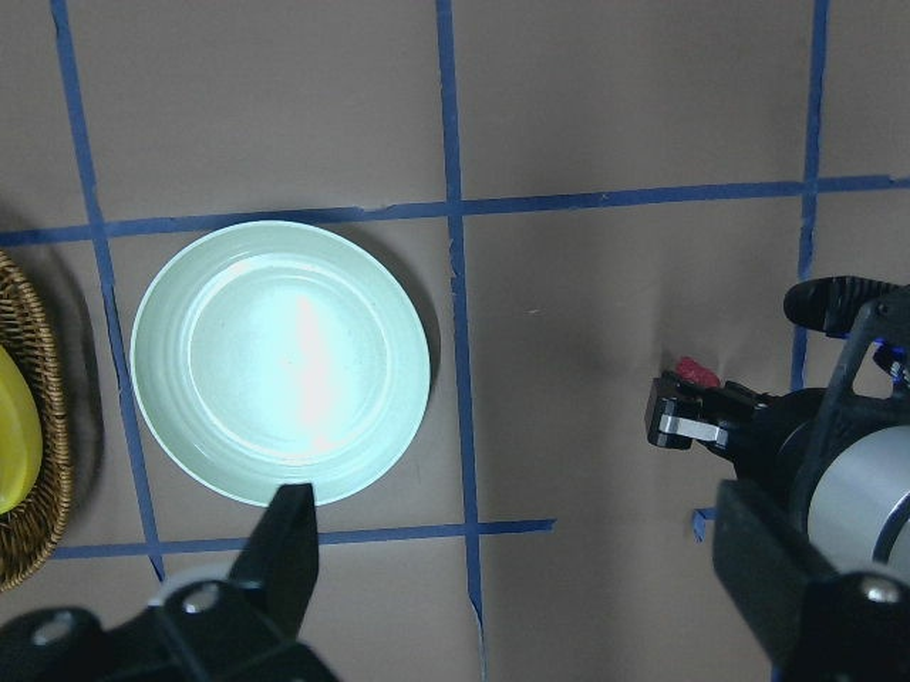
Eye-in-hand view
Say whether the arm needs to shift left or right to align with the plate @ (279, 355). Left
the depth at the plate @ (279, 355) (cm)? 45.7 cm
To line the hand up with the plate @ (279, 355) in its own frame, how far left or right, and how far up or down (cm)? 14.7 cm left / 3.5 cm down
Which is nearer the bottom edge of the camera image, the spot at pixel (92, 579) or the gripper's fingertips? The spot at pixel (92, 579)
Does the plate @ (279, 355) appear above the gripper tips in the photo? Yes
